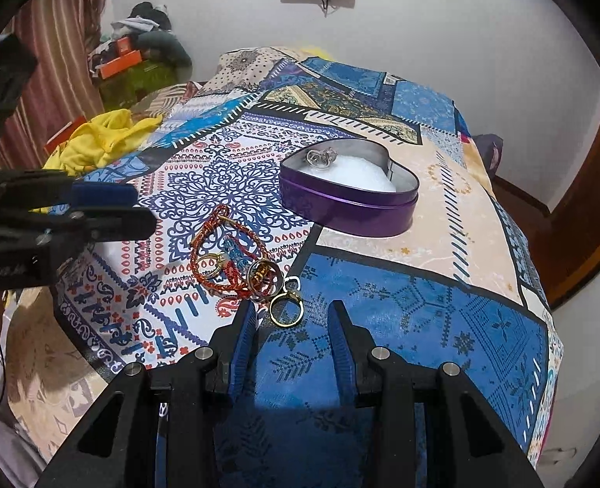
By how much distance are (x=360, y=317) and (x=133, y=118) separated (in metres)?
1.17

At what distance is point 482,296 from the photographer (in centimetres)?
11.8

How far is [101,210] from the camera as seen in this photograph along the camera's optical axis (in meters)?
0.09

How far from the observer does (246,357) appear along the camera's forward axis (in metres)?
0.09

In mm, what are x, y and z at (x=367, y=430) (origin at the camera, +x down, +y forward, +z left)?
(79, 78, -30)

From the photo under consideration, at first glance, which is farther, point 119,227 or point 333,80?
point 333,80

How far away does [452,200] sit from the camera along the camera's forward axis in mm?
191

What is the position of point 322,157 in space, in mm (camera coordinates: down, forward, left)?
(-73, 194, -19)

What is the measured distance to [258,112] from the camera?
300 millimetres

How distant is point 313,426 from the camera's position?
8.1 cm

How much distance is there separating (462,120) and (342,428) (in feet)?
2.57

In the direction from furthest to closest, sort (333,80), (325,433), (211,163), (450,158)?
1. (333,80)
2. (450,158)
3. (211,163)
4. (325,433)

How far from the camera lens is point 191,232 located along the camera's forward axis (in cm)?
16.5

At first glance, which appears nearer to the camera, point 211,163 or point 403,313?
point 403,313

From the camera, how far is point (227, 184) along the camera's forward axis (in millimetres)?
205

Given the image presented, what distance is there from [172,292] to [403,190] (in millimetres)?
173

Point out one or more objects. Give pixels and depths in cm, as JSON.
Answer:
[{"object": "yellow garment", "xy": [101, 141], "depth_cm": 42.4}, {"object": "purple heart-shaped tin", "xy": [346, 208], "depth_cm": 15.1}]

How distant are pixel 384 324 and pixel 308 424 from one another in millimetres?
62
